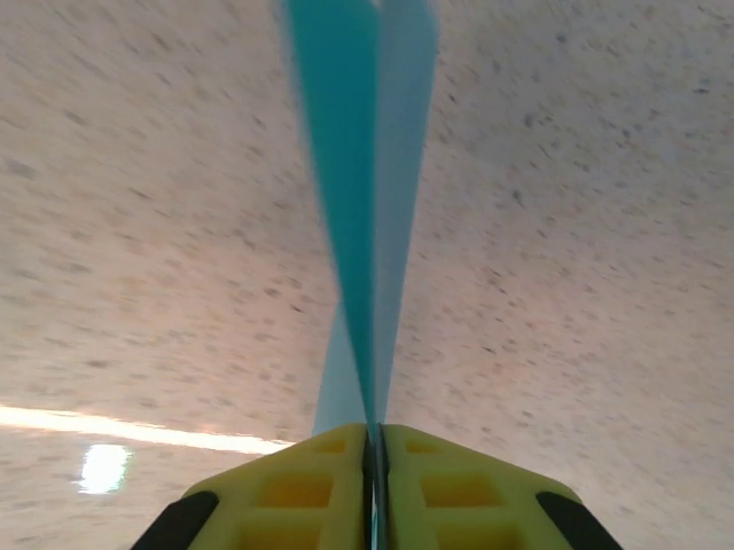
Input: What's the length of the vector from the slim pointed paper plane at pixel (367, 172) to pixel (475, 81)? (Unit: centimeters) No need to be exact.
Output: 6 cm
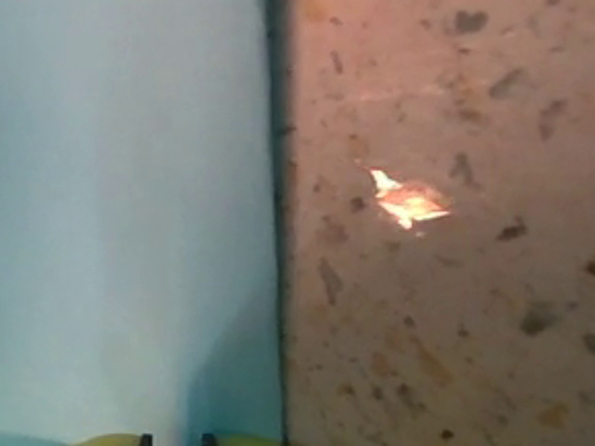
Input: What's the length of the vector from pixel (550, 416) to pixel (258, 134)? (Unit: centimeters) No need to be exact.
Output: 3 cm
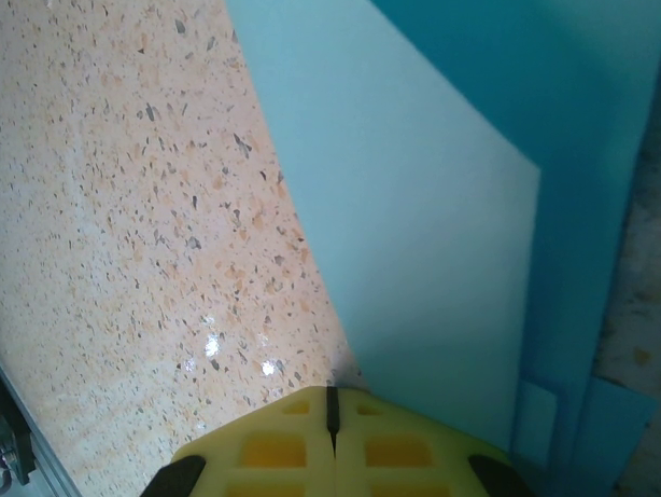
Input: What's the length of the vector from pixel (67, 210) to the overlapping paper layers at pixel (416, 226)? (Unit: centimeters) No need to be exact.
Output: 17 cm
